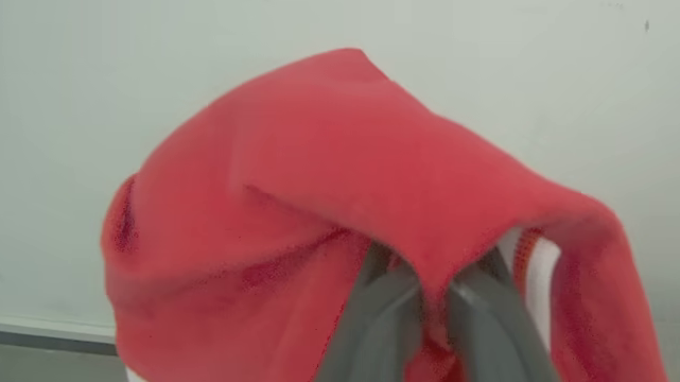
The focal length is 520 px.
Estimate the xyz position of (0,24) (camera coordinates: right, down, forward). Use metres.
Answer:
(-0.331, -0.163, 0.536)

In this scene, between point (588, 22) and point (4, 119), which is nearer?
point (588, 22)

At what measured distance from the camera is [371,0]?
1.535 feet

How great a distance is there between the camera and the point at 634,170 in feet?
1.688

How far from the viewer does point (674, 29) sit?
16.43 inches

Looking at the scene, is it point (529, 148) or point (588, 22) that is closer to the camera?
point (588, 22)

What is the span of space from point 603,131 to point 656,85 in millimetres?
67

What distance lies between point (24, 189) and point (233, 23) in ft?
1.101

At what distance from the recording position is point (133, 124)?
57.1 centimetres

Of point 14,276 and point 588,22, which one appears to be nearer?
point 588,22

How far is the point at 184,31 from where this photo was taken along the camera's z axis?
512 mm

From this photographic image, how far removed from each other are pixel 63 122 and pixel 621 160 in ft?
1.968

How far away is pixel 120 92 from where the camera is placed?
1.820 feet

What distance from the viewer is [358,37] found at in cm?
48.5

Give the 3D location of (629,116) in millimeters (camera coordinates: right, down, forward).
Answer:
(295, -77, 484)

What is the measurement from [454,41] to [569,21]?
105 millimetres

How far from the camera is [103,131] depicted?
22.85 inches

